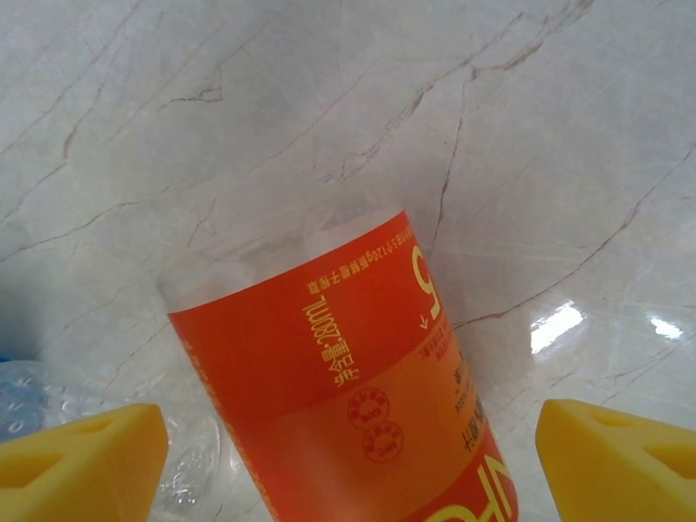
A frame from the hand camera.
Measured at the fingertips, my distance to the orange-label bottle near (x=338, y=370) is 22mm.
